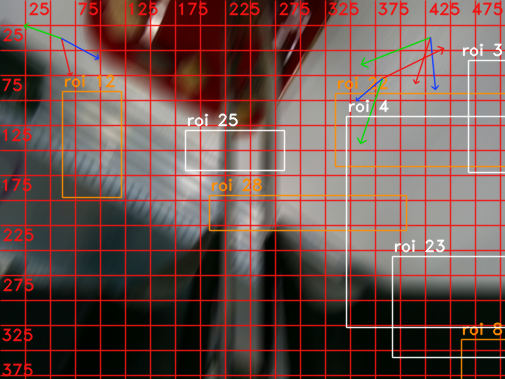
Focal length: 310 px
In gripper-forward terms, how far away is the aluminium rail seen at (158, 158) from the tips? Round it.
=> 17 cm.
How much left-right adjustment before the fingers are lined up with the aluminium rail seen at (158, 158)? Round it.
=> Left by 10 cm.
